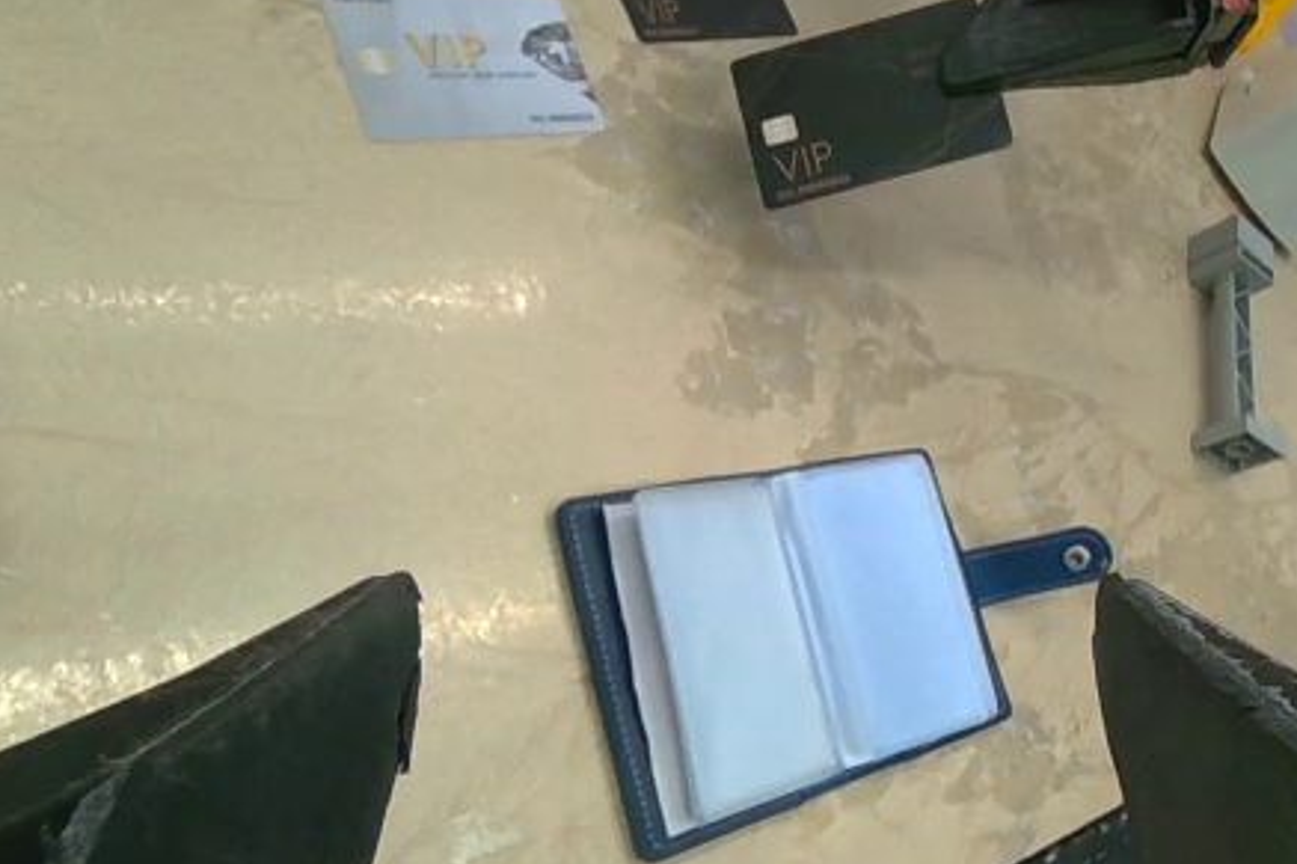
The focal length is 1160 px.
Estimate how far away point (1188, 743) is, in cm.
11.2
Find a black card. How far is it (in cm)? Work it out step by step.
Pixel: (847, 108)
Endpoints: (851, 30), (890, 176)
Apparent size = sqrt((890 - 851)^2 + (176 - 30)^2) = 151 px
True size: about 5.1 cm
Distance = focal length * true size / apparent size = 1160 * 5.1 / 151 = 39.2 cm
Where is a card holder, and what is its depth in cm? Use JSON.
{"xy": [669, 820], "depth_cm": 31.7}
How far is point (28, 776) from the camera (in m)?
0.083
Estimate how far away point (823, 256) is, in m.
0.442
